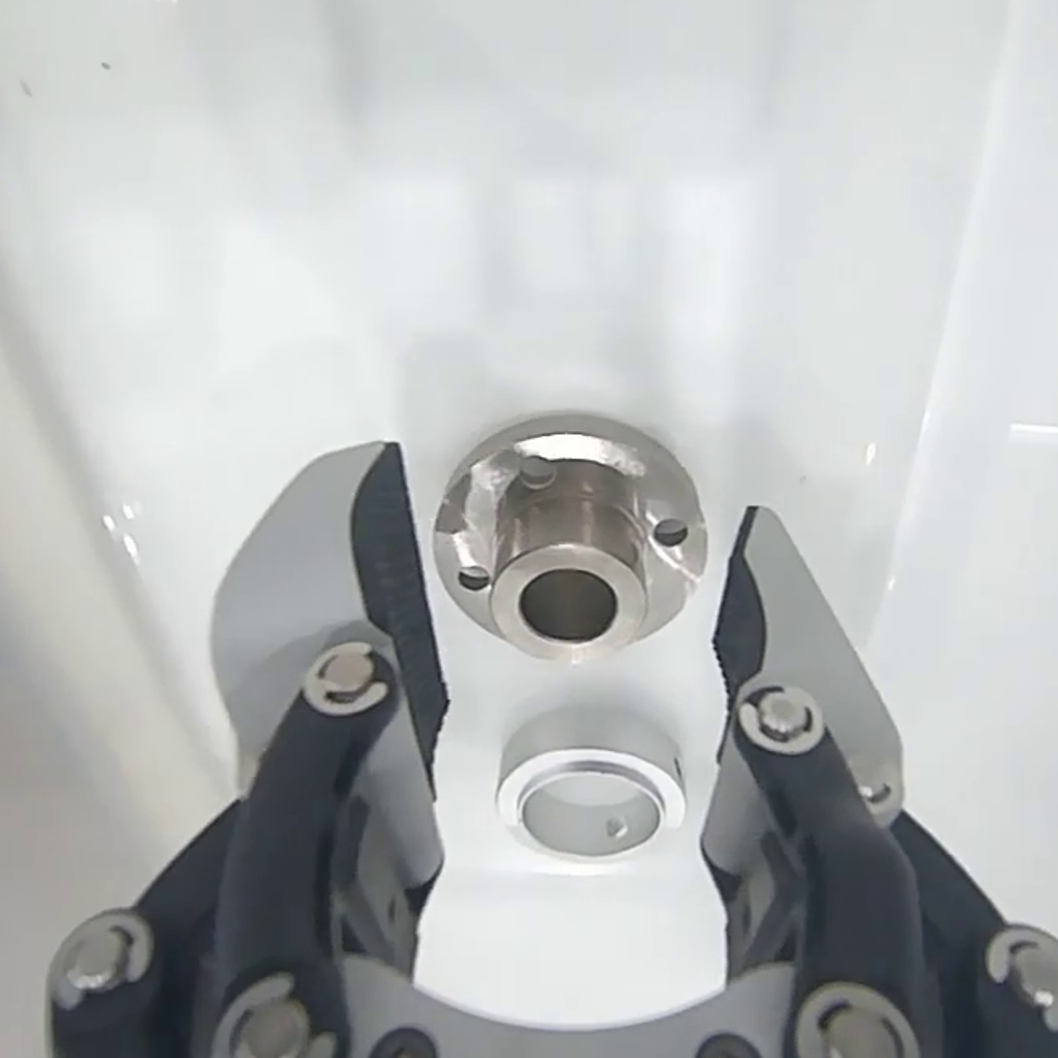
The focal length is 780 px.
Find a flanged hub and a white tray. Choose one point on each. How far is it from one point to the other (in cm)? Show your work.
Flanged hub: at (570, 559), depth ≈ 13.9 cm
White tray: at (44, 312), depth ≈ 14.4 cm
Offset across the image ≈ 11.1 cm
Depth offset = 14.4 - 13.9 = 0.5 cm
Straight-line distance = √(offset across the image² + depth offset²) = √(11.1² + 0.5²) = 11.1 cm
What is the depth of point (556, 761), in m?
0.192
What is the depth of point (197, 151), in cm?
12.7
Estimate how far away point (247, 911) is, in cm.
6.6
